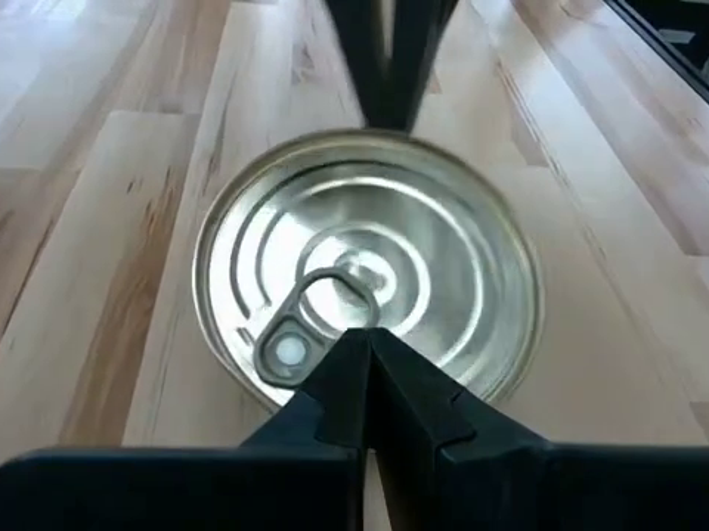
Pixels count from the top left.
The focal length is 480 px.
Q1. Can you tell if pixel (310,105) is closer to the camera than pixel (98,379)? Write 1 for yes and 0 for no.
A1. 0

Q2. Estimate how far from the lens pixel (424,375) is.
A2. It's about 80 mm away.

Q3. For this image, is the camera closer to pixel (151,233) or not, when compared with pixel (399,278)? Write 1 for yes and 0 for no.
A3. 0

